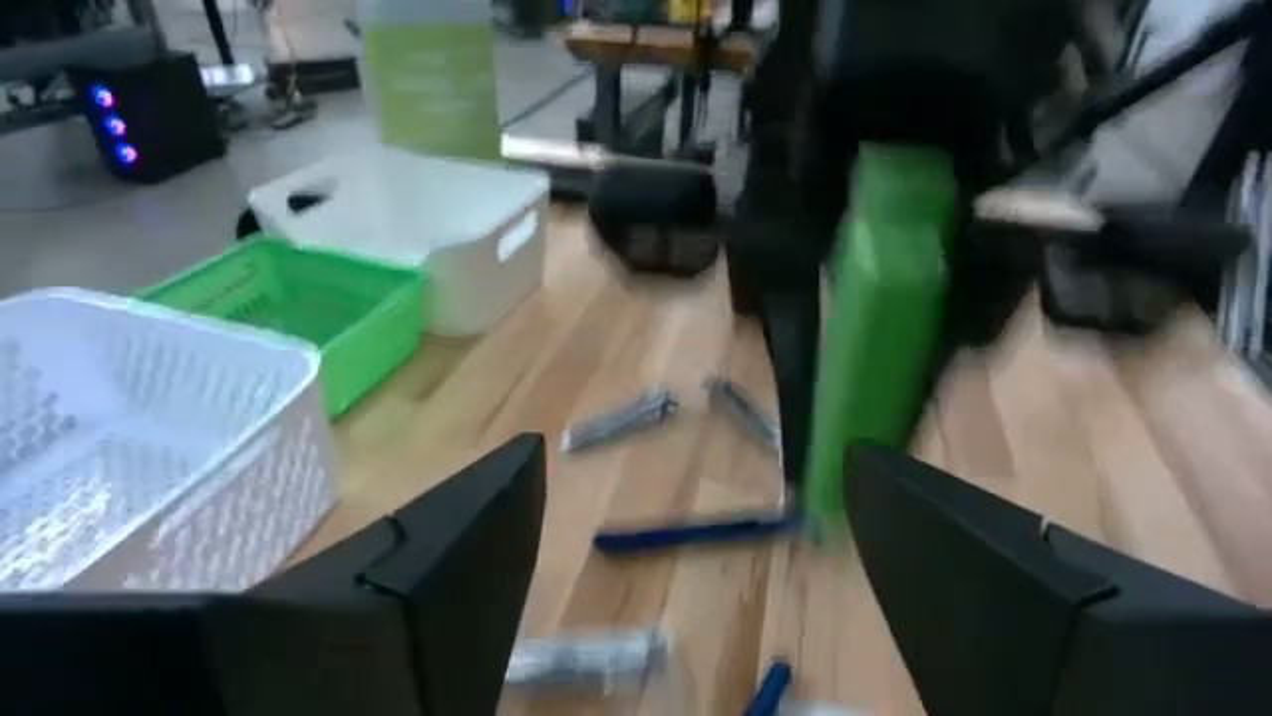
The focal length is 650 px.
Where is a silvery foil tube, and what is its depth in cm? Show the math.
Position in the image: (650, 408)
Edge pixels: (560, 448), (675, 399)
Span in the image = sqrt((675 - 560)**2 + (448 - 399)**2) = 125 px
Physical span ~ 7.9 cm
Depth = focal length * physical span / span in the image = 650 * 7.9 / 125 = 41.1 cm
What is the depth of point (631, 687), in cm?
26.3
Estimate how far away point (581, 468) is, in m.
0.365
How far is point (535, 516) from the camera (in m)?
0.097
